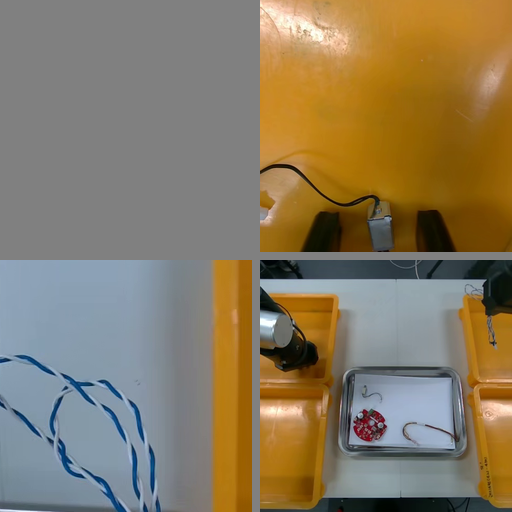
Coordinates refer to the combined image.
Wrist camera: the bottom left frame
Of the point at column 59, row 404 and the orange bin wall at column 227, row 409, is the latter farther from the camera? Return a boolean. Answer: false
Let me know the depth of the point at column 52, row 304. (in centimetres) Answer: ~34.1 cm
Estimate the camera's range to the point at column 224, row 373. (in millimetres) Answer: ~241 mm
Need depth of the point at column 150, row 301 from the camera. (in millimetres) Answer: ~321 mm
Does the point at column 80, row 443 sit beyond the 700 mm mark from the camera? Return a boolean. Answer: false
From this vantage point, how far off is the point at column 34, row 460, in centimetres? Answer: ~34.9 cm
